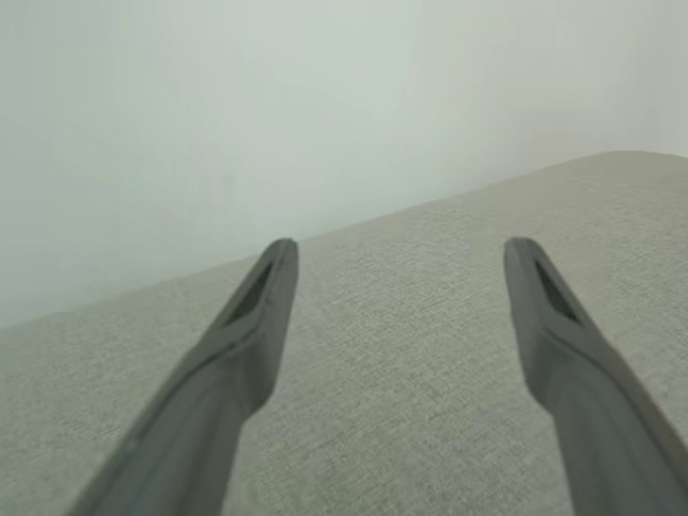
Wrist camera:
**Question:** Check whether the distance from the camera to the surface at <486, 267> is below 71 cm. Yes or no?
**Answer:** Yes

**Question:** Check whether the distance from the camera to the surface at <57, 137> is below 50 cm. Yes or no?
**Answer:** Yes

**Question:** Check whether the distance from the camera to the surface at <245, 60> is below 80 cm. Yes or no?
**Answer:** Yes

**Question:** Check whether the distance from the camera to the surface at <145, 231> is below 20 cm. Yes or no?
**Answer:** No

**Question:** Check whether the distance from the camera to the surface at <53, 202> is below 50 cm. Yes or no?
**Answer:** Yes

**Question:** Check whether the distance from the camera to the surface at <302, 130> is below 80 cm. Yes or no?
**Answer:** Yes

